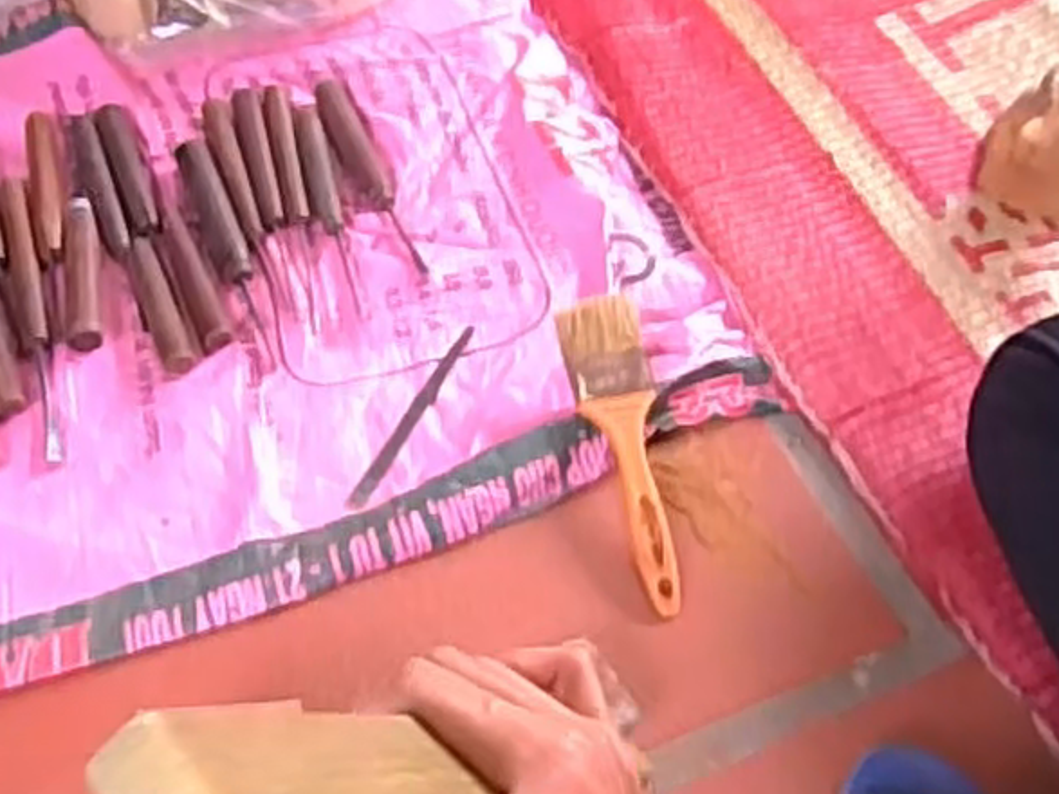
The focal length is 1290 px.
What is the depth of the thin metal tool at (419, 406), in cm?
75.5
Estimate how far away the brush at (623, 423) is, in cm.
71.9
